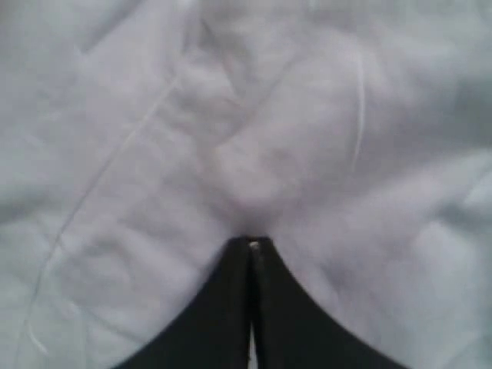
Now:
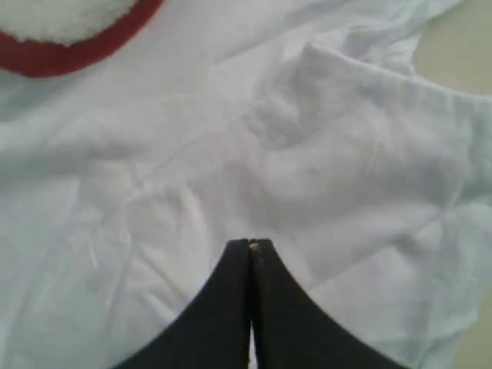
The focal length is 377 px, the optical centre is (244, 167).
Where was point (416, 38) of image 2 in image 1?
out of view
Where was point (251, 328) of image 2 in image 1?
on the gripper
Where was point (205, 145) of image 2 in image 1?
hidden
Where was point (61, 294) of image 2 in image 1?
out of view
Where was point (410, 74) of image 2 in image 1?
out of view
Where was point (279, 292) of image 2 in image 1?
on the gripper
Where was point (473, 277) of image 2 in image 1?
out of view
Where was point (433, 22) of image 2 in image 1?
out of view
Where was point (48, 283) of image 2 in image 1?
out of view
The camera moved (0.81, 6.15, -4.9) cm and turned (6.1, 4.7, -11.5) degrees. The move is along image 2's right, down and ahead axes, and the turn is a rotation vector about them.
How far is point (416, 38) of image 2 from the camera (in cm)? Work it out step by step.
Same point in image 1: out of view, so can't triangulate
Depth by eye ≈ 16.6 cm
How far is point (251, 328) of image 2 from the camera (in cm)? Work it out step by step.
Same point in image 1: it moves with the camera, so can't triangulate
Depth by eye ≈ 10.5 cm
